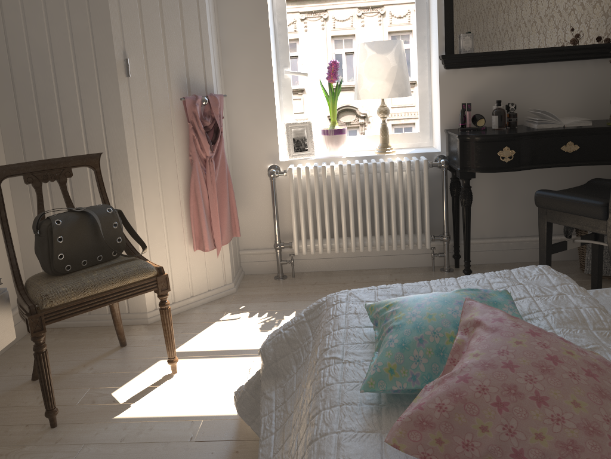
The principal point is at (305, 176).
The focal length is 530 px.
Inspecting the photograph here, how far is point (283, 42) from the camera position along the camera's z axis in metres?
3.26

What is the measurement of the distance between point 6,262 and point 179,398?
1183 millimetres

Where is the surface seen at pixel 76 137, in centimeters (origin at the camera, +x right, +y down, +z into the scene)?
(-110, -19, 252)

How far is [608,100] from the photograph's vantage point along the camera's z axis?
279 cm

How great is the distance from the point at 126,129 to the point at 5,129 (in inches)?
23.4

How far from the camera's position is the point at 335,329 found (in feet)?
4.47

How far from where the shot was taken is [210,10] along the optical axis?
2.85m

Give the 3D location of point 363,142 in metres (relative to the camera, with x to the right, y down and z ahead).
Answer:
(0.37, -0.21, 3.34)

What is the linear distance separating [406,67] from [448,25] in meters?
0.32

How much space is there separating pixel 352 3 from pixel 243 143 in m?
1.08

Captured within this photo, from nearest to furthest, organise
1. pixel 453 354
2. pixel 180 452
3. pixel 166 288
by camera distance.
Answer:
pixel 453 354
pixel 180 452
pixel 166 288

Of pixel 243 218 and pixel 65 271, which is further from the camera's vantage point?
pixel 243 218

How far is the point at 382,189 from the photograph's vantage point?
2.98 metres

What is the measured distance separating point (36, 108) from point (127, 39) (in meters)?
0.55

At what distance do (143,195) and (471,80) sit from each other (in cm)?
190

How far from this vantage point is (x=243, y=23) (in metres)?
3.02

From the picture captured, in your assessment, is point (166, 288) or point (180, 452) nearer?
point (180, 452)

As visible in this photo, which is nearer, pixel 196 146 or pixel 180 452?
pixel 180 452

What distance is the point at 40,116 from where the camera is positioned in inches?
99.2

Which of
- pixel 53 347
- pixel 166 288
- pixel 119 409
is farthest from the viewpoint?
pixel 53 347

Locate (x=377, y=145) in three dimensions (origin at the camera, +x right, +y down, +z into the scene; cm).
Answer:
(46, -20, 336)

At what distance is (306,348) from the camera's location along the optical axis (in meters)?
1.52

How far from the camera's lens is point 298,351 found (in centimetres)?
154
